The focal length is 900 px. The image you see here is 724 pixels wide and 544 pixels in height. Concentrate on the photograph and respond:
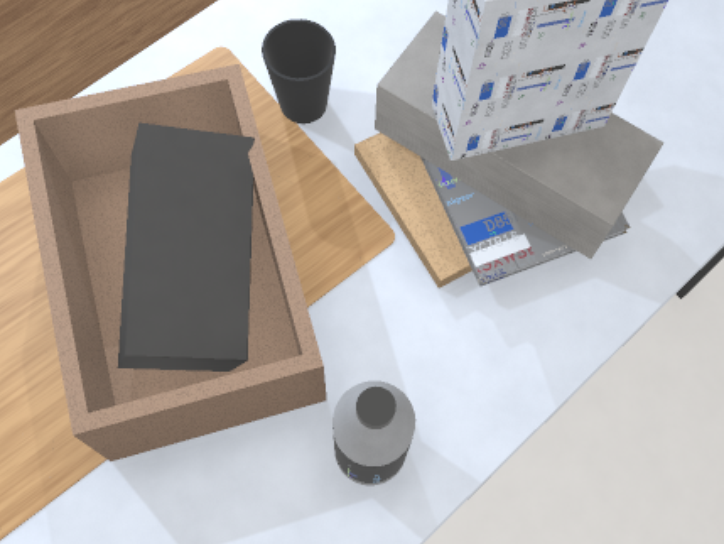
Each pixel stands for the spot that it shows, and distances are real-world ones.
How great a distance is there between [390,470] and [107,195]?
0.402 m

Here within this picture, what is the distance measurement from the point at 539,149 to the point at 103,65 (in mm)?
919

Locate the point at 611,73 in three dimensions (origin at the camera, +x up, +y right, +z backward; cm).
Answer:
(16.6, 20.9, -74.0)

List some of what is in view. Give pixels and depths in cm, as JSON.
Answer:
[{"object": "cup", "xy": [299, 58], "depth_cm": 93.6}, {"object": "bottle", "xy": [372, 431], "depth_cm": 68.6}, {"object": "box", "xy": [188, 250], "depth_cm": 77.3}]

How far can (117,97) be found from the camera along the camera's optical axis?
0.826m

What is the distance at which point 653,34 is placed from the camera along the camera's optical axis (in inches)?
39.82

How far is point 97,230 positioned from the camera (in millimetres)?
906

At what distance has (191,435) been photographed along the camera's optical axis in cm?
82.1

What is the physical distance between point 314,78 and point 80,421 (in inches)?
14.90

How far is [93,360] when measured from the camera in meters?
0.798

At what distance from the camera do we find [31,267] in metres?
0.894

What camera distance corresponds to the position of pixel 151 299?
29.73 inches

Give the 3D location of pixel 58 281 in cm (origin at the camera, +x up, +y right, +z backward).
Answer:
(-0.8, -24.9, -76.1)

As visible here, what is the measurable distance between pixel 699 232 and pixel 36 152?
0.649 m

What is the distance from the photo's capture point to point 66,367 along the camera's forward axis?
73.4cm
